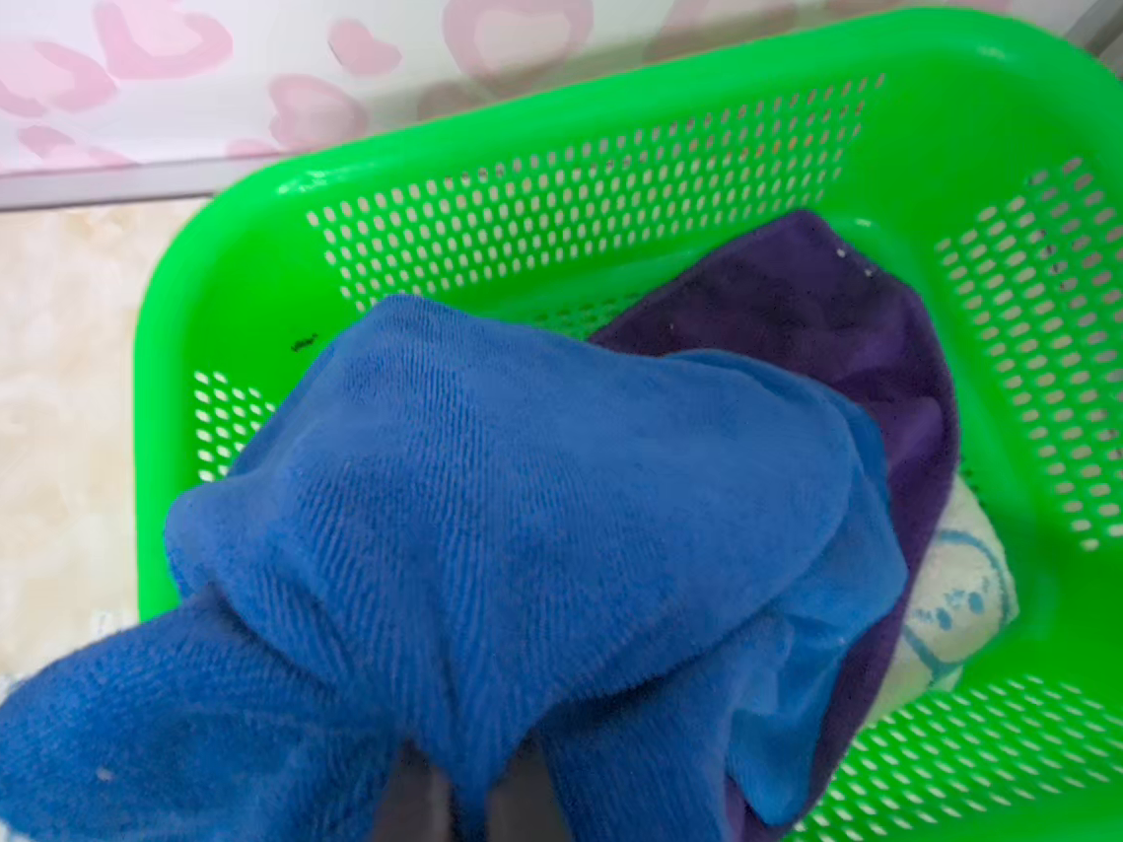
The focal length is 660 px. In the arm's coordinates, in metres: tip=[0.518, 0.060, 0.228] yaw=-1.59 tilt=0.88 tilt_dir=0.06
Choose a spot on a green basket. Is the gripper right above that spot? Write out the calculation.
Green basket: pixel (1057, 94)
Going straight down, the gripper lands at: (456, 729)
Error right in the picture ≈ 0.216 m
Error up in the picture ≈ 0.189 m
Picture right, in the arm's axes = (cos(yaw), sin(yaw)) = (cos(-1.59), sin(-1.59)) = (-0.019, -1.000)
Picture up, in the arm's axes = (-sin(yaw), cos(yaw)) = (1.000, -0.019)
Move = error right × picture right + error up × picture up = 0.216 × (-0.019, -1.000) + 0.189 × (1.000, -0.019) = (0.185, -0.220) m
New position = tip + move = (0.518, 0.060) + (0.185, -0.220) = (0.703, -0.160) m
Distance to move = √(0.185² + (-0.220)²) = 0.287 m
Lined up (within 0.02 m)? 0.287 ≥ 0.02, so no
